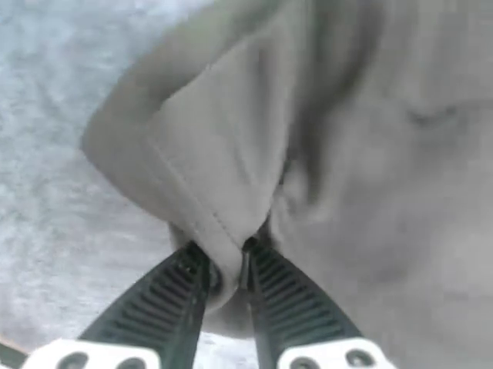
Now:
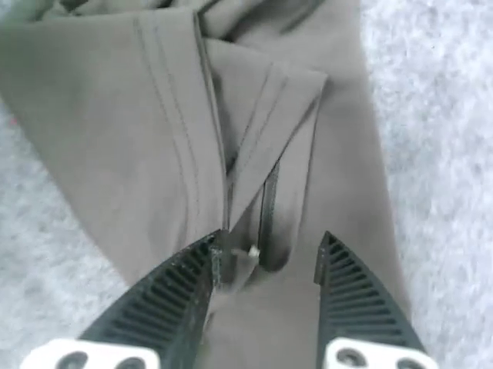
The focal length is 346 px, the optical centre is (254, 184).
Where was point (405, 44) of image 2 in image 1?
out of view
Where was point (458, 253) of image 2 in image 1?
out of view
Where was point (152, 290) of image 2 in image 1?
on the gripper
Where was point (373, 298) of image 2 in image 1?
on the gripper
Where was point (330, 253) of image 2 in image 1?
on the gripper
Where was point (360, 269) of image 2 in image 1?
on the gripper
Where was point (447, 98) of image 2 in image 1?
out of view
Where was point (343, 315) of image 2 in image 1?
on the gripper
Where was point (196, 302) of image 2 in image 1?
on the gripper
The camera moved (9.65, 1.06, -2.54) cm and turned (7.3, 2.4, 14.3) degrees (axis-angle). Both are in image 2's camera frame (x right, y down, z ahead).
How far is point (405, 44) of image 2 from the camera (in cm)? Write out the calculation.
In image 1: out of view, so can't triangulate
Estimated depth ~ 15.1 cm
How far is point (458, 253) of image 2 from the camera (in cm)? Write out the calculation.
In image 1: out of view, so can't triangulate
Estimated depth ~ 19.4 cm
